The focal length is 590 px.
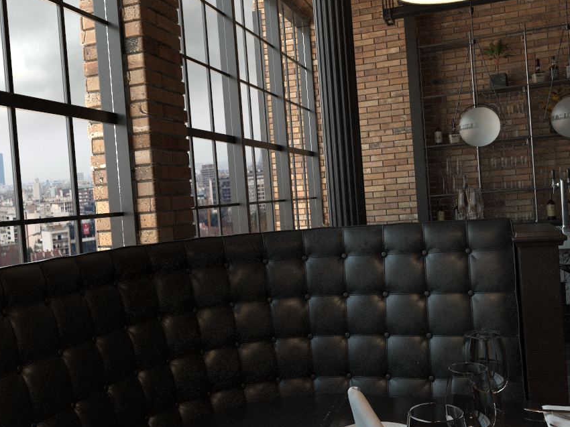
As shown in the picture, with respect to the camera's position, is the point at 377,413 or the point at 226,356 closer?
the point at 377,413

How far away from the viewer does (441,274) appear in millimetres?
2520

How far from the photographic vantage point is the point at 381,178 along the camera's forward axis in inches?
278

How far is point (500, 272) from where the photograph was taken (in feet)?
8.04

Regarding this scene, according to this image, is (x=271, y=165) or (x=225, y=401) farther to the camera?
(x=271, y=165)

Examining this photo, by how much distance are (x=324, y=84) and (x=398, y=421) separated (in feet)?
6.54

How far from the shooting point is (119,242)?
330cm

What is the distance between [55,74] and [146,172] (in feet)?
2.35

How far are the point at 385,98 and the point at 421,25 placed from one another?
105 centimetres

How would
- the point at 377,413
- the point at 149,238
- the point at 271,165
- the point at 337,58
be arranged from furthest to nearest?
the point at 271,165 → the point at 149,238 → the point at 337,58 → the point at 377,413

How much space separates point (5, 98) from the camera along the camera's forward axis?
2534mm

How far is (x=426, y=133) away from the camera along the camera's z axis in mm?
7265

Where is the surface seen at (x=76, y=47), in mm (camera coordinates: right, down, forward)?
(-1080, -860, 3042)

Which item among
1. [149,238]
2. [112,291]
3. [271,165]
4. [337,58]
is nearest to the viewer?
[112,291]

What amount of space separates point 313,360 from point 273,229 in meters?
3.18

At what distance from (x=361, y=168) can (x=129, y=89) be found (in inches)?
54.4

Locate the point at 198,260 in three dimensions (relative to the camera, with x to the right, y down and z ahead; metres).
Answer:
(-0.37, 0.20, 2.56)

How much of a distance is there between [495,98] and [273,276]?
17.3 ft

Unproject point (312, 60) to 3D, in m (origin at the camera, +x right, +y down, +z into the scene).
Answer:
(0.34, -1.86, 7.24)

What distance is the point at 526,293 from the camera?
2.34 meters

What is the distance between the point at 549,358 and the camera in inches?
91.5

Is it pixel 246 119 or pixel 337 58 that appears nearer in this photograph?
pixel 337 58

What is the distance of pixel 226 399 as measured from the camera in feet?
8.16
